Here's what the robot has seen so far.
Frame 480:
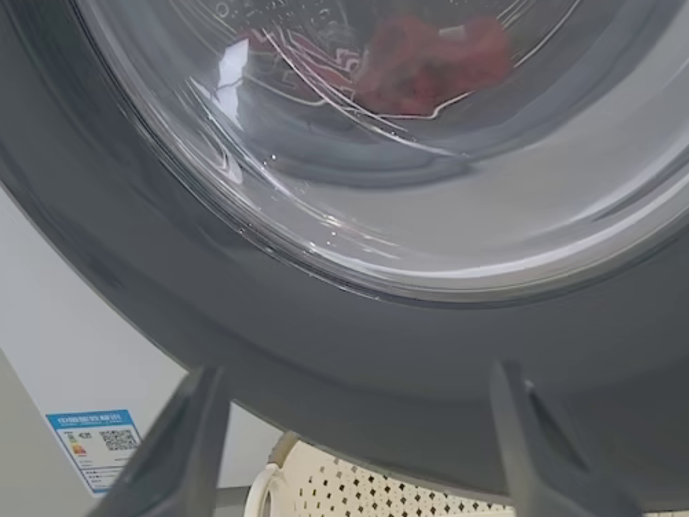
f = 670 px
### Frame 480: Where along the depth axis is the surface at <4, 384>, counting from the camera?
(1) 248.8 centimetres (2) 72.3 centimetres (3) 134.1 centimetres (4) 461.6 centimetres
2

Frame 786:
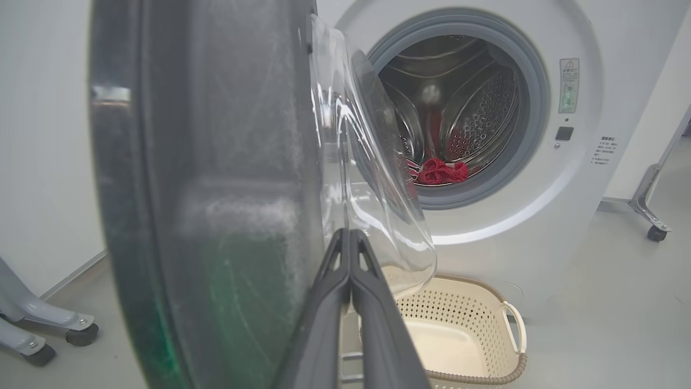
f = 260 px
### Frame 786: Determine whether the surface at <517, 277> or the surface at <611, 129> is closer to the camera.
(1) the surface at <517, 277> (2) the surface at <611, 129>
2

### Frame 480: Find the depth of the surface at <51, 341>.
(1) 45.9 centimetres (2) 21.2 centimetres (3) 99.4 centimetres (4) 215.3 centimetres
1

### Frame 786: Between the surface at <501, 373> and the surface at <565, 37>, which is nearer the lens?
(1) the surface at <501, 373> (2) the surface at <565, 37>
2

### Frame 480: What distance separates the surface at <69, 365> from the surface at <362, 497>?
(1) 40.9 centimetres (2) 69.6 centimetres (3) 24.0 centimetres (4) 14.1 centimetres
3

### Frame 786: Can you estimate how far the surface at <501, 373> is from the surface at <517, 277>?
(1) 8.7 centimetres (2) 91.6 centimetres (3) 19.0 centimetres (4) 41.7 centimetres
3

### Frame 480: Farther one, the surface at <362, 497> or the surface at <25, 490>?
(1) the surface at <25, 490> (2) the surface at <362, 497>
1

